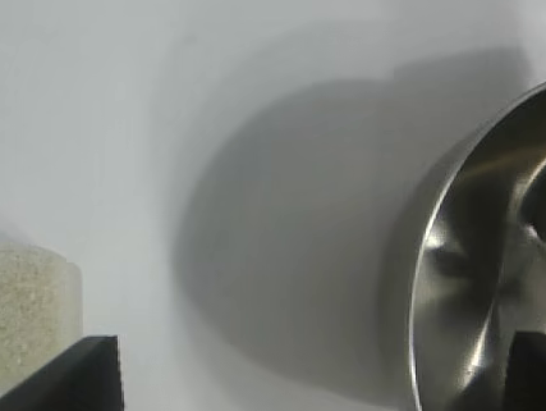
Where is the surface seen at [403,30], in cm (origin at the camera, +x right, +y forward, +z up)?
(7.3, 36.9, 9.8)

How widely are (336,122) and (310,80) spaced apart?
0.086ft

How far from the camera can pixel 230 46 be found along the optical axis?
33.7 cm

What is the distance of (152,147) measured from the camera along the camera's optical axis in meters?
0.322

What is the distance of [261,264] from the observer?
33.4 cm

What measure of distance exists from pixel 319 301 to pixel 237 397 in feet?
0.207

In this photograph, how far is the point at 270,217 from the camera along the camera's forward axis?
33.8cm

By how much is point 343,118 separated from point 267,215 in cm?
6.8

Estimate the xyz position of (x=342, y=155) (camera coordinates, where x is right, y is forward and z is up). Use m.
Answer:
(0.037, 0.352, 0.027)

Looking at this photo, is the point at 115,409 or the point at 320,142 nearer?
the point at 115,409

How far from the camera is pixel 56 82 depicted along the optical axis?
310 mm

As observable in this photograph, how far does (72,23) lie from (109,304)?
0.130m

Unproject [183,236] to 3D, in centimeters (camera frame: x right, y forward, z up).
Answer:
(-4.3, 32.4, -1.5)

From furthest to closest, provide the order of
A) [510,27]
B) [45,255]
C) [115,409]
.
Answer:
[510,27] > [45,255] > [115,409]

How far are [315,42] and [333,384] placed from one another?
180 mm

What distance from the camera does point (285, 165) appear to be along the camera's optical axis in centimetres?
34.2

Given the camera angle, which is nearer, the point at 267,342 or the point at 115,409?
the point at 115,409

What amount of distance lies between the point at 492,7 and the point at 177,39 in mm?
190

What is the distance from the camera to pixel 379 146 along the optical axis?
35.8 centimetres

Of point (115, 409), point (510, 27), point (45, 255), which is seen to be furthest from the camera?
point (510, 27)

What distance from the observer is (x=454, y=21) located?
1.246 ft

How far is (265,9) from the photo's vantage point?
0.344 metres

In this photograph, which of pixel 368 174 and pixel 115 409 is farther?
pixel 368 174
